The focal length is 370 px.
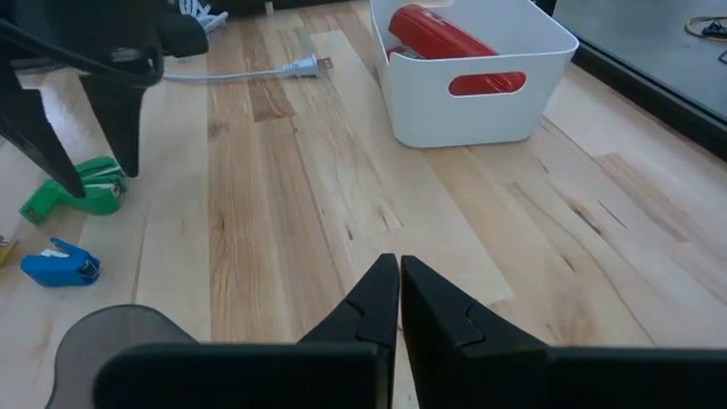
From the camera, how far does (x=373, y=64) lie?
42.7cm

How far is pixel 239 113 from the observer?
362mm

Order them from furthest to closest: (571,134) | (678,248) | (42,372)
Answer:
(571,134), (678,248), (42,372)

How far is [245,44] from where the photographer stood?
0.470 metres

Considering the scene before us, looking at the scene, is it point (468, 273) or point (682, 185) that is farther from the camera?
point (682, 185)

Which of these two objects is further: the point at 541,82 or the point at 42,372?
the point at 541,82

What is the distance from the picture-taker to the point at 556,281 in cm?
22.7

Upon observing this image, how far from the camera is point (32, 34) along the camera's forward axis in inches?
7.35

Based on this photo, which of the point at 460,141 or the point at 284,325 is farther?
the point at 460,141

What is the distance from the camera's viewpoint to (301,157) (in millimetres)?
313

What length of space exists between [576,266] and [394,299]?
0.204 m

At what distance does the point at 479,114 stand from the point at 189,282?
0.242 m

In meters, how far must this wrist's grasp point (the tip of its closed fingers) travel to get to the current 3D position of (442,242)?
0.146

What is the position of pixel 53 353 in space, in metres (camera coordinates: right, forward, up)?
(-0.170, 0.201, -0.079)

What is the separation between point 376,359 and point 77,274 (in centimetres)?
25.6

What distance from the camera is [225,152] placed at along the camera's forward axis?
320mm

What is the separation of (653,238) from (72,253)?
1.231 feet

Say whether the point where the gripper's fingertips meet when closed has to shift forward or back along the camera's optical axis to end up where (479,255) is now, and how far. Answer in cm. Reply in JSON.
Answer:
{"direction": "forward", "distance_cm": 13.3}

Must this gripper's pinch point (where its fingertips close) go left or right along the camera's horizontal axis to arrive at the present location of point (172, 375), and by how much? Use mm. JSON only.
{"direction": "left", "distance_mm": 29}

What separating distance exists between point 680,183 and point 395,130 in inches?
8.82

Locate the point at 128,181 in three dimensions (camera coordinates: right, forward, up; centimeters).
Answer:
(-19.0, 29.7, 2.2)

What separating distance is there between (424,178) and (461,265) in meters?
0.083

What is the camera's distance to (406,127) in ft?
1.000

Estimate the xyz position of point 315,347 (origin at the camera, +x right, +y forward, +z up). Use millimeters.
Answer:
(-5, 37, -14)

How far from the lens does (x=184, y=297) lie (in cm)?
22.4

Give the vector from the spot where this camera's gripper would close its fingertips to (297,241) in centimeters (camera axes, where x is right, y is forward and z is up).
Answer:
(-5.7, 14.3, -0.4)

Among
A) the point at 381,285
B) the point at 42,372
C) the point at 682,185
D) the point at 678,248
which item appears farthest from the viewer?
the point at 682,185
